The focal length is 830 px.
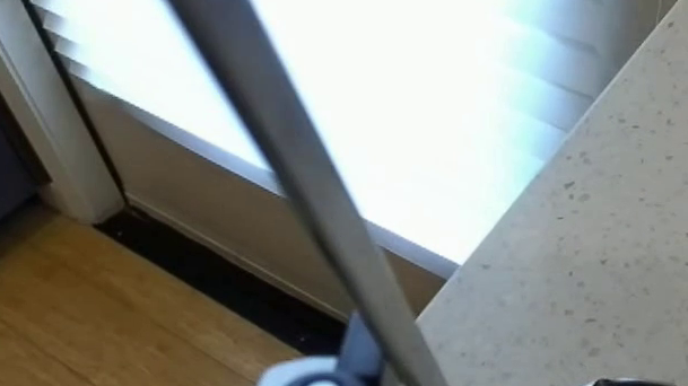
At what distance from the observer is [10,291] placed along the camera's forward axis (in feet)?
5.011

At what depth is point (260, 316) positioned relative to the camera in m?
1.390

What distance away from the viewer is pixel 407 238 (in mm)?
1000

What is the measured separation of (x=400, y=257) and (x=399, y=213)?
8.0 cm

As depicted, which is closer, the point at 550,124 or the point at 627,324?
the point at 627,324

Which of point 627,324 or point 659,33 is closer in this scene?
point 627,324

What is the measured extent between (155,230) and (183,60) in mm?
531

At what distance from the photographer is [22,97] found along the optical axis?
142.0 centimetres

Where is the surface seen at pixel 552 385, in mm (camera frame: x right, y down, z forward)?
(67, 62, 257)

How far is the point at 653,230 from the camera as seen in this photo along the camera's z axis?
29.3cm

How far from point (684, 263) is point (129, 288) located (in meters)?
1.315

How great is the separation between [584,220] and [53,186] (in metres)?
1.430

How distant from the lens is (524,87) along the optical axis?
27.96 inches

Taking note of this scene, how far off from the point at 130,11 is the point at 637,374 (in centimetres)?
98.5

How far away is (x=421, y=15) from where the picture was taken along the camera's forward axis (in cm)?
74.0

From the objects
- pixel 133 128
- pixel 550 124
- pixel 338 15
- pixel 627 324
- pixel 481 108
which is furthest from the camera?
pixel 133 128

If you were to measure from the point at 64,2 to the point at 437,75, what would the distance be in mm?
679

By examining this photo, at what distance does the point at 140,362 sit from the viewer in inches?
54.75

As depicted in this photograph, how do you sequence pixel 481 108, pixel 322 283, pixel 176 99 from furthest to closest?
pixel 322 283, pixel 176 99, pixel 481 108

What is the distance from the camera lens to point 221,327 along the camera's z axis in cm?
141.2

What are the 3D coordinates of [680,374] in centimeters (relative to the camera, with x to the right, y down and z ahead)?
(10.7, 5.8, 25.2)

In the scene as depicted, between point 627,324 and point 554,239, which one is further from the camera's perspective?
point 554,239

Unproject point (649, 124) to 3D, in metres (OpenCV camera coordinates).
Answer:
(0.126, -0.029, 0.330)
